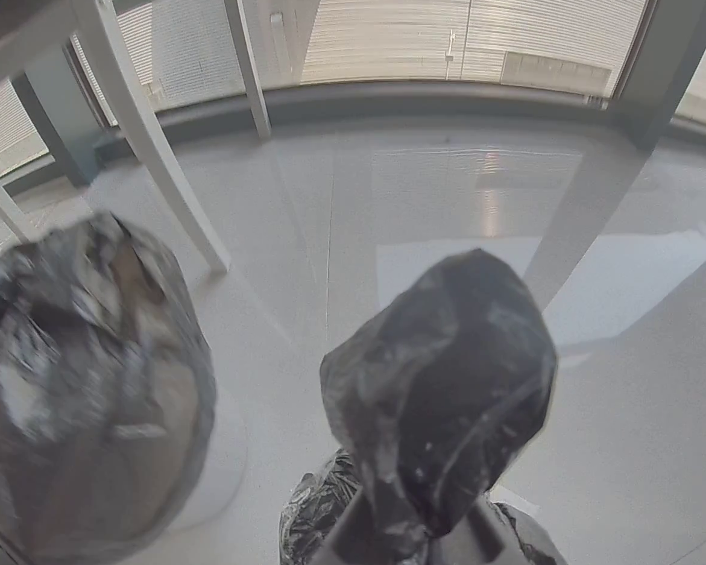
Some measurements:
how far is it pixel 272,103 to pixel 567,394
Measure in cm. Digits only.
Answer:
77.7
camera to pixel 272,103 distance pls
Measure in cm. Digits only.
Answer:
64.9
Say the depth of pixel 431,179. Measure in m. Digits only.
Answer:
0.548
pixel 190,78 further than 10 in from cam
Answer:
Yes.
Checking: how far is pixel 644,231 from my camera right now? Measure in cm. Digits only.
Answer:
42.8
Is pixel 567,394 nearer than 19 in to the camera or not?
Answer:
Yes.
